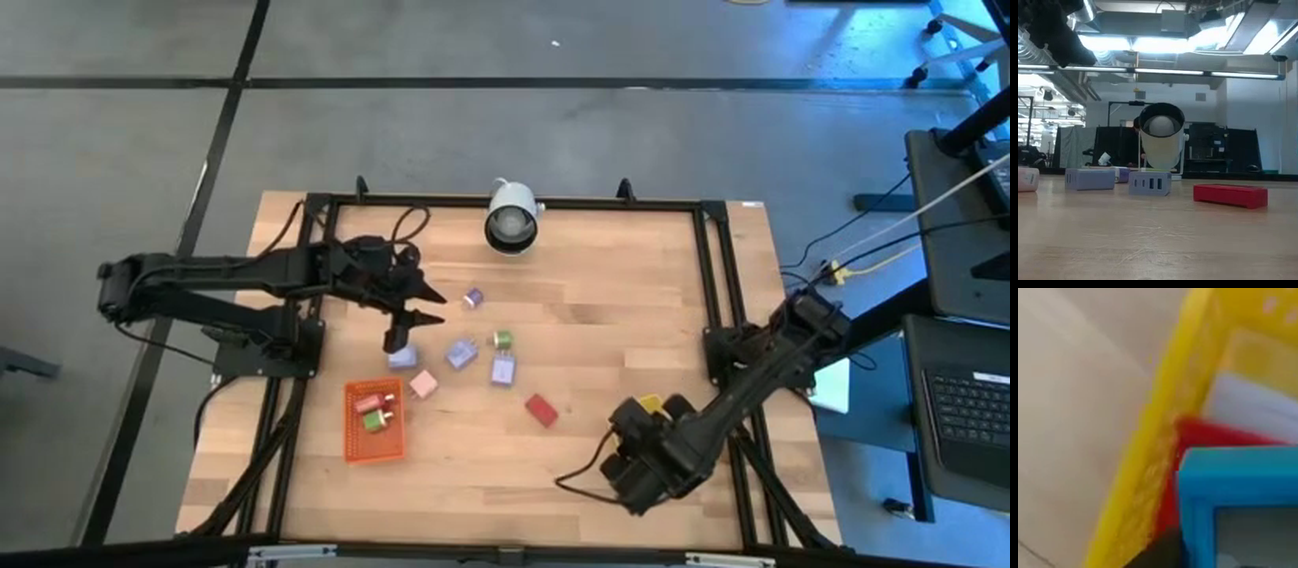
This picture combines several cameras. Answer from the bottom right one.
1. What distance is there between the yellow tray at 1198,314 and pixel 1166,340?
approx 5.7 cm
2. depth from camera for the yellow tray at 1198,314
Estimated at 11.3 cm.
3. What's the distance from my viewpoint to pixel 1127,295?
16.8 cm.
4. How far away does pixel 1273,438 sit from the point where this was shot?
Around 15.3 cm.
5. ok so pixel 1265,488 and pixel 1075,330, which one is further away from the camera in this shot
Pixel 1075,330, I'd say.
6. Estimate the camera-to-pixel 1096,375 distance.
17.1 cm.
